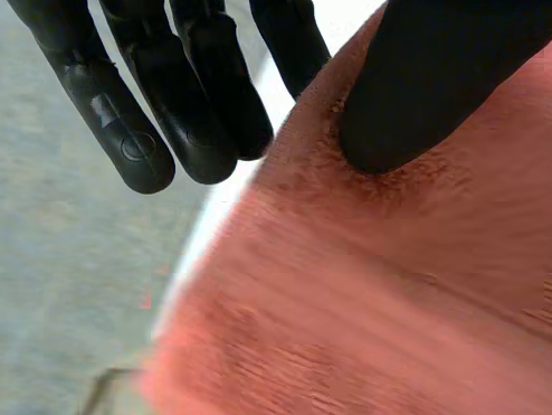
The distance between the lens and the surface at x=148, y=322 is 495 mm.
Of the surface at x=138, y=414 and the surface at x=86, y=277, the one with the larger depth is the surface at x=86, y=277.
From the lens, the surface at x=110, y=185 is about 448 mm away.
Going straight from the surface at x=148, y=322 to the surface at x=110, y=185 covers 163 mm.
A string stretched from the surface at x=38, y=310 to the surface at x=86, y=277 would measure 56 mm.
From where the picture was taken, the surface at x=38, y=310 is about 445 mm away.
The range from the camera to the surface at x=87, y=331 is 470 mm.
